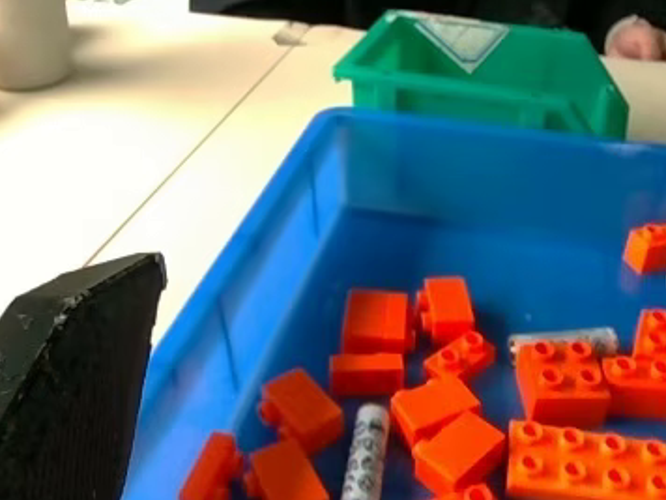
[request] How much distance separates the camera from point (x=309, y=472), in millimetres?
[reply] 252 millimetres.
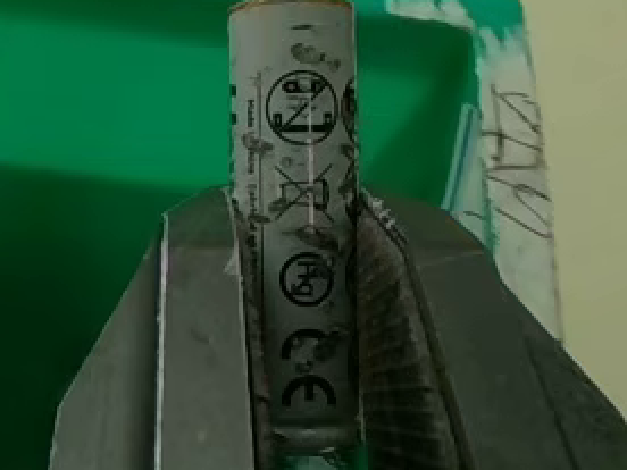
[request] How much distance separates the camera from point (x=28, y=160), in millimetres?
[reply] 199 millimetres.
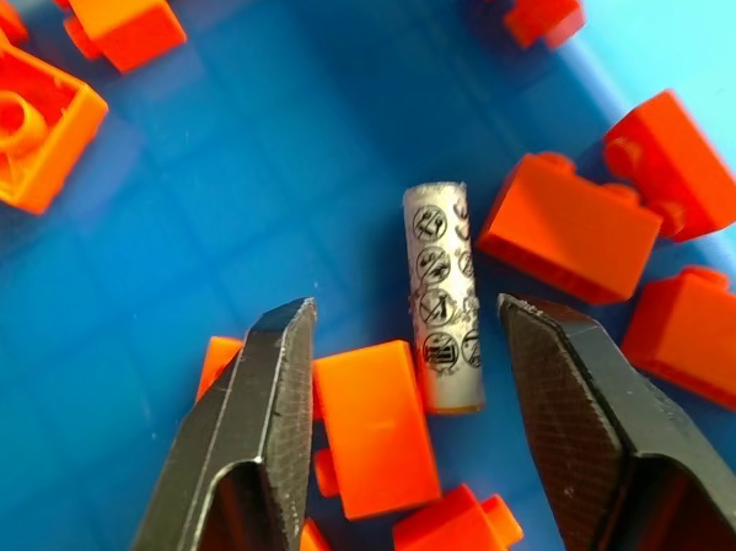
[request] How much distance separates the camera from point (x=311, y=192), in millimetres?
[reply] 116 millimetres.
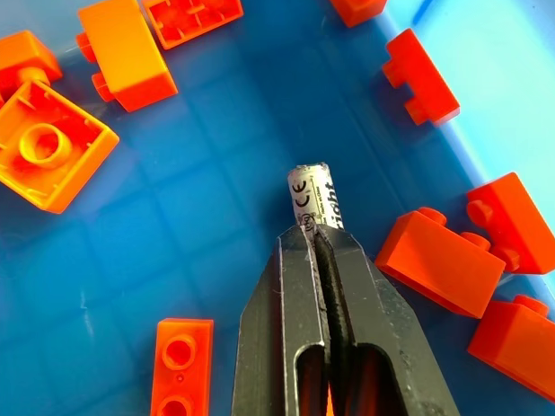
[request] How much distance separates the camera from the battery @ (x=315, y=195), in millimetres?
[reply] 109 millimetres.
